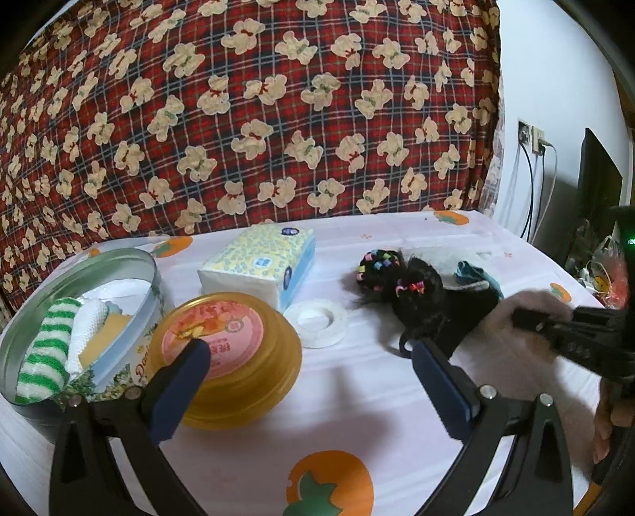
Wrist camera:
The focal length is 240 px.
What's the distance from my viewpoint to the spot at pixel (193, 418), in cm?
The range from the camera to the spot at pixel (193, 418) is 11.2 cm.
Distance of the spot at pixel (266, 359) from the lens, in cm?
The distance from the camera to the spot at pixel (266, 359) is 13.7 cm.
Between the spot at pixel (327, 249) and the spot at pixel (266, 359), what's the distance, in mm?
The actual distance between the spot at pixel (327, 249) and the spot at pixel (266, 359) is close to 256 mm.
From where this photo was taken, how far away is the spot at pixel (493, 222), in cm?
In camera coordinates, the spot at pixel (493, 222) has a depth of 46.3 cm.
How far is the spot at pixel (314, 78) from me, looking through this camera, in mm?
Measured from the camera, the spot at pixel (314, 78) is 321 mm away.
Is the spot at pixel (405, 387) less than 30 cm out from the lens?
Yes.
